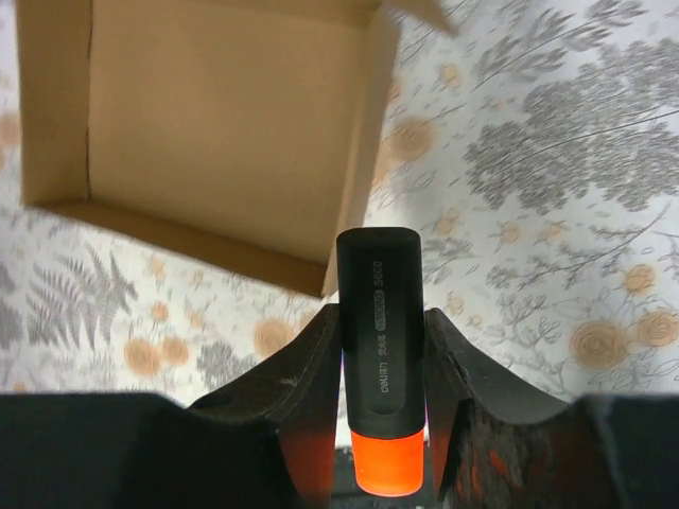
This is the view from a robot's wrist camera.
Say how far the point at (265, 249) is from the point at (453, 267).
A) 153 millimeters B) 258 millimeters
A
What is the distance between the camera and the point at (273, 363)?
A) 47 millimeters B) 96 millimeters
B
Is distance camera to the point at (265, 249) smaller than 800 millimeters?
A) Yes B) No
A
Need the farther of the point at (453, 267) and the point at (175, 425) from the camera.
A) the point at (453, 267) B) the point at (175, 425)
A
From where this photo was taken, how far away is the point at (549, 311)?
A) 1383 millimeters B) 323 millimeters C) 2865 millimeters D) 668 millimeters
B
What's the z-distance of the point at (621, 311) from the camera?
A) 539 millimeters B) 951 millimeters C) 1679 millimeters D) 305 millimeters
D
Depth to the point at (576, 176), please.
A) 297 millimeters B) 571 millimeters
A
